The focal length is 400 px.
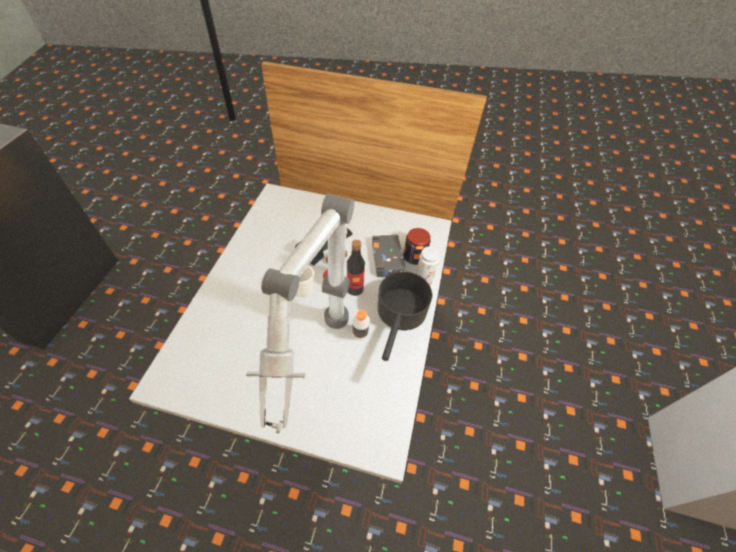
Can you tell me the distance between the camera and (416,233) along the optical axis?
1.402 metres

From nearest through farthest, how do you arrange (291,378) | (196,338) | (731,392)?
(291,378), (196,338), (731,392)

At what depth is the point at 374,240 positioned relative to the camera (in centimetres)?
147.3

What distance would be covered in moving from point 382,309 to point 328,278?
22.7 cm

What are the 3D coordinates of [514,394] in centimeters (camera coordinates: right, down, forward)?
(69.5, 56.2, 194.0)

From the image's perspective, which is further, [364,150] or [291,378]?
[364,150]

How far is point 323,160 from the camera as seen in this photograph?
1.713 meters

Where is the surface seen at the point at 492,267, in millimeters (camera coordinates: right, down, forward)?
(737, -51, 2422)

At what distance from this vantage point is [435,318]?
218.3 cm

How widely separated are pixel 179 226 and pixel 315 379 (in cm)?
180.4

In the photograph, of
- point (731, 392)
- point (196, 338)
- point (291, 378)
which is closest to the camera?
point (291, 378)

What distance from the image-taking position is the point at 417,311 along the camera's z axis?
1333mm

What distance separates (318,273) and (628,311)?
1830 mm

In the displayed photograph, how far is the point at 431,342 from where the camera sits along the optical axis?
2.092m

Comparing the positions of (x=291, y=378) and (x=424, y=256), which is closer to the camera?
(x=291, y=378)

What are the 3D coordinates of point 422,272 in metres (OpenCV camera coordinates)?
(0.179, -0.012, 1.338)

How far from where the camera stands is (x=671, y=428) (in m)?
1.728

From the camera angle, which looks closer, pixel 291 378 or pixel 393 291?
pixel 291 378

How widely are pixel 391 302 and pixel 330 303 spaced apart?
23.9cm

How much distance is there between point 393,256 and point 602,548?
1384 millimetres

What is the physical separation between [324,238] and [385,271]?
19.48 inches

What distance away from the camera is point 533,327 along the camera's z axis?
2176 mm

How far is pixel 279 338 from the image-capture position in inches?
34.49
